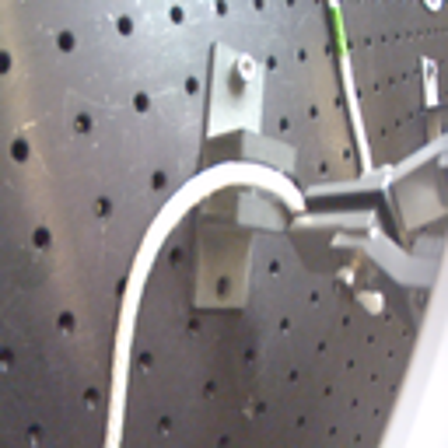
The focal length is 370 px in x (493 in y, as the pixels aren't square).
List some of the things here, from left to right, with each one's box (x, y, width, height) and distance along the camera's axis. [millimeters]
metal pegboard: [0, 0, 448, 448]; 125 mm
white cable: [105, 161, 199, 287]; 128 mm
gray metal bracket: [192, 42, 102, 270]; 138 mm
white cable: [329, 0, 45, 172]; 213 mm

